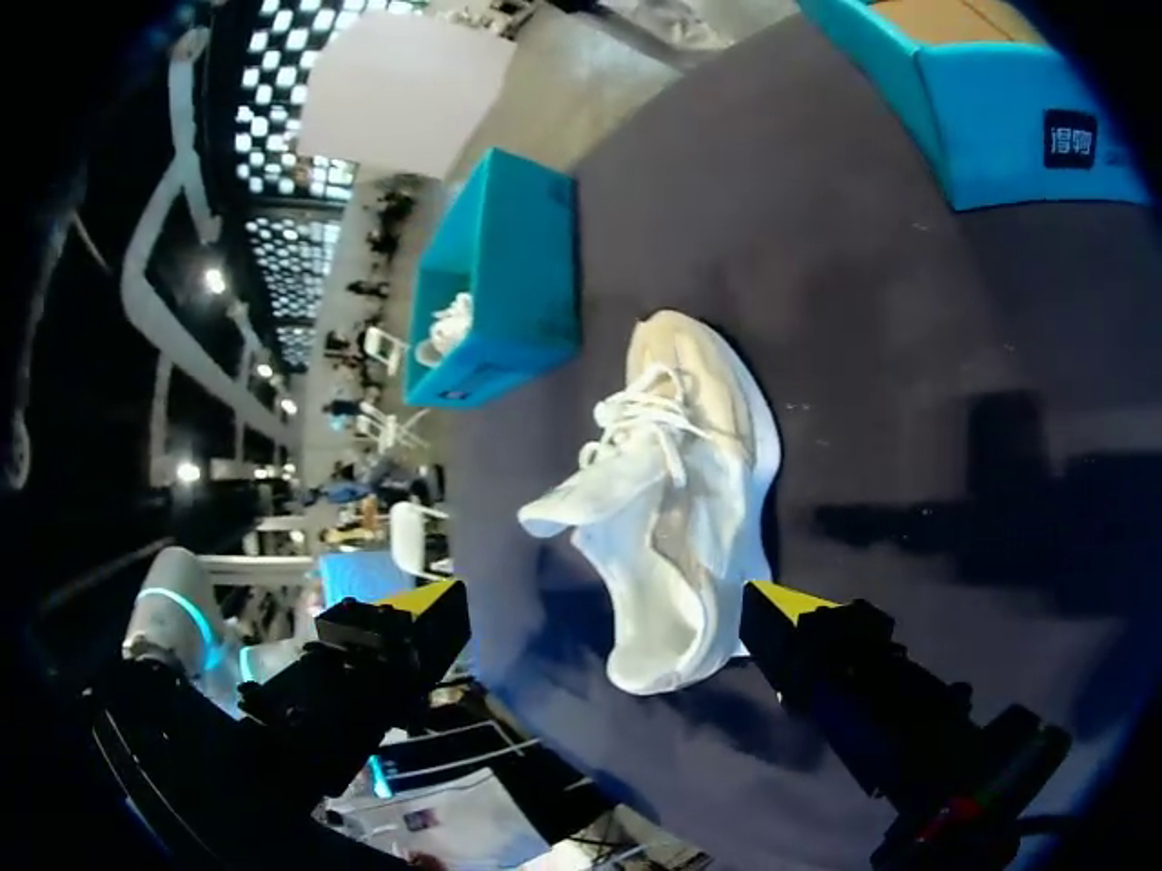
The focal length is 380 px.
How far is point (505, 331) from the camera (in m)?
0.389
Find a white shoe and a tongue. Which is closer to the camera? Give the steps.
White shoe: pixel (449, 331), depth ~ 52.3 cm
Tongue: pixel (630, 470), depth ~ 21.0 cm
Compare the depths: 21.0 < 52.3
Closer to the camera: tongue
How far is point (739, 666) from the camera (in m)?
0.272
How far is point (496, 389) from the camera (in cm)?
58.4
